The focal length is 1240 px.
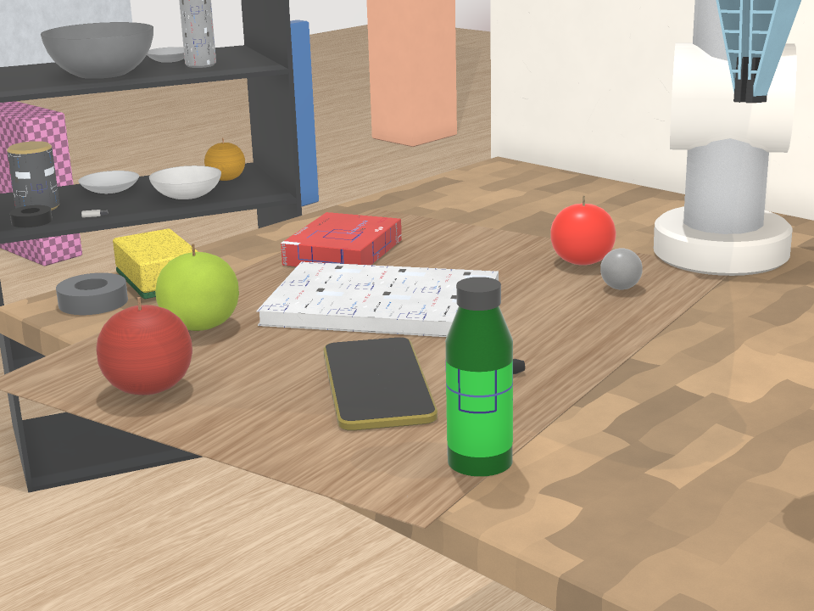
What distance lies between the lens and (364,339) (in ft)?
3.583

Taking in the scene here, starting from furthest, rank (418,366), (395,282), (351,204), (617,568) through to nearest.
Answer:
(351,204), (395,282), (418,366), (617,568)

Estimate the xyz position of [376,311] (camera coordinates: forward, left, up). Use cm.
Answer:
(111.6, 2.8, -0.5)

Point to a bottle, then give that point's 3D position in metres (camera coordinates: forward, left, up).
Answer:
(479, 381), at (0.831, -0.049, -0.051)

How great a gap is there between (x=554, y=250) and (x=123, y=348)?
0.519 m

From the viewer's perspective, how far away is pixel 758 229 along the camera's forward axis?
124.0 centimetres

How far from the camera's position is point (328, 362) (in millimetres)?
1027

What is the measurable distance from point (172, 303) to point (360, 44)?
556.7 centimetres

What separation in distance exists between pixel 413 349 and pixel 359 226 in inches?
11.90

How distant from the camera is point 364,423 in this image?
925 mm

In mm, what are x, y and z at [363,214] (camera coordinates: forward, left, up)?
(1451, 51, 107)

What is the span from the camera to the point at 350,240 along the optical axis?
50.21 inches

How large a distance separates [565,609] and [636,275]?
1.605 feet

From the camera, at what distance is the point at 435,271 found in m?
1.209

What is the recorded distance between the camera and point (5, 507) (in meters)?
2.093

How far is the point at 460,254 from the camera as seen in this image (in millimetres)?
1303

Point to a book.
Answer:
[367, 299]

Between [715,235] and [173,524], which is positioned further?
[173,524]

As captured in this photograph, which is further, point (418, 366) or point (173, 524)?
point (173, 524)
